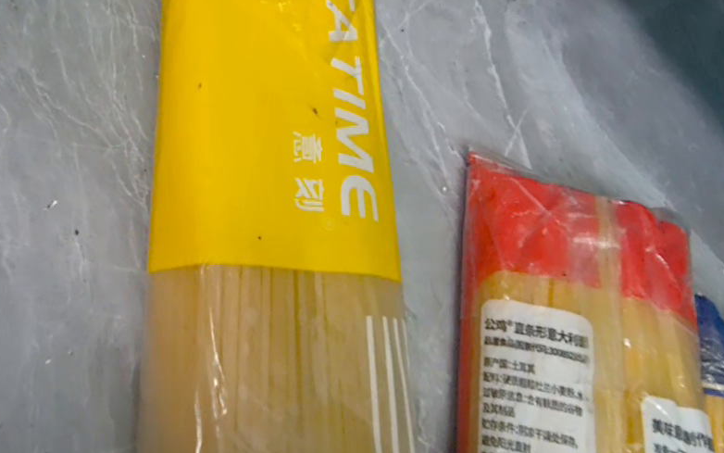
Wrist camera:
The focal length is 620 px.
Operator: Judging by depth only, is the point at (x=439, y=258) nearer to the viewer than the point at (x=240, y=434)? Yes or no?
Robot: No.
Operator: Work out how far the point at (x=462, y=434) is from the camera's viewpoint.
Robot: 0.220 m.
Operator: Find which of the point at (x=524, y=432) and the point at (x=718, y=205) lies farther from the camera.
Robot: The point at (x=718, y=205).
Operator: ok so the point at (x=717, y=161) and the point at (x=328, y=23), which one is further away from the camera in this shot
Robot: The point at (x=717, y=161).
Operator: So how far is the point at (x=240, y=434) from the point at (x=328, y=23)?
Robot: 0.118 m.
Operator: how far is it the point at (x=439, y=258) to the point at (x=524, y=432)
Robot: 0.059 m.
